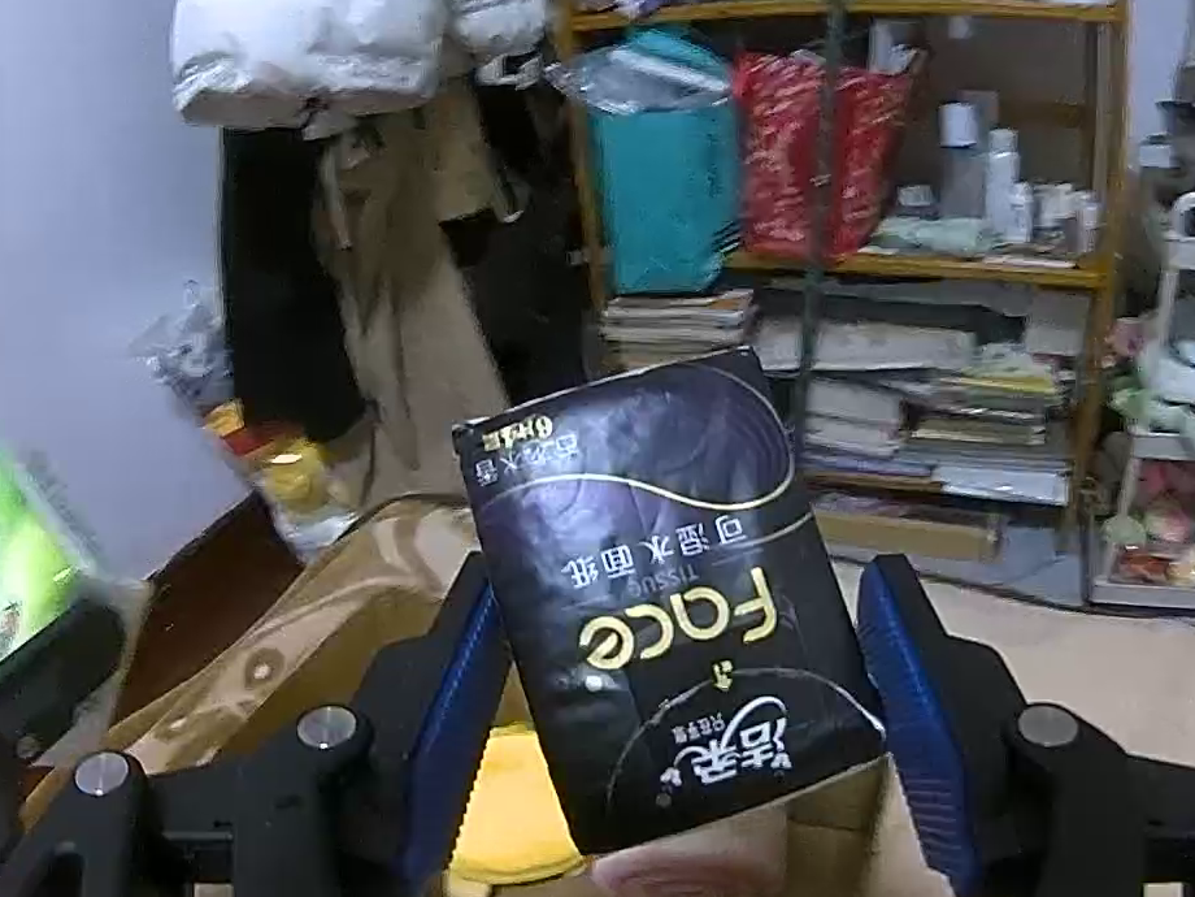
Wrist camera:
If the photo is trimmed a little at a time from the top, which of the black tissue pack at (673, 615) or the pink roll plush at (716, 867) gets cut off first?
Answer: the black tissue pack
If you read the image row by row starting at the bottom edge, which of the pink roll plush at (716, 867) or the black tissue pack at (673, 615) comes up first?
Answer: the pink roll plush
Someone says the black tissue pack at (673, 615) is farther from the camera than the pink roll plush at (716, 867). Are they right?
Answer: no
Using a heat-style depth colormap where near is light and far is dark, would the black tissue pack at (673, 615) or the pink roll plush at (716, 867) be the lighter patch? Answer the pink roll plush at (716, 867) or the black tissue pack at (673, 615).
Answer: the black tissue pack
